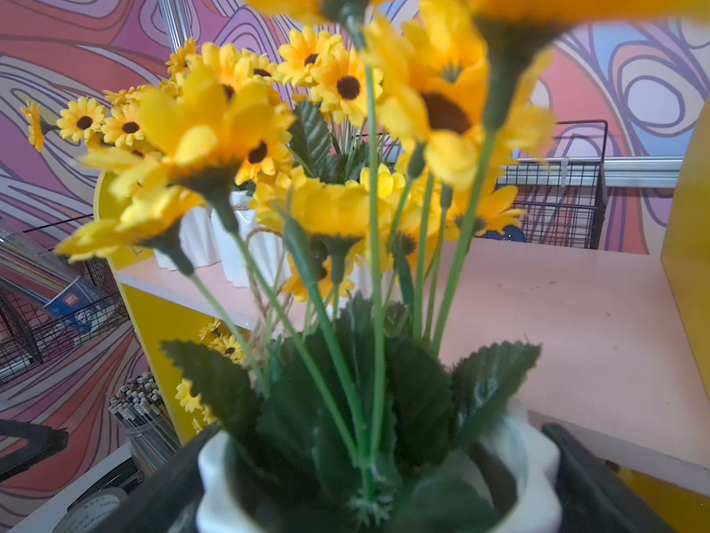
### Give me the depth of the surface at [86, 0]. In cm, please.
I'd estimate 64.2 centimeters.

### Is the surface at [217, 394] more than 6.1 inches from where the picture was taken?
no

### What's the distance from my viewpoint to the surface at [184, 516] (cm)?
It's roughly 7.3 centimeters from the lens.

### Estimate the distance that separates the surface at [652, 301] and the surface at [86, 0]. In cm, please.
Roughly 93.9 centimeters.

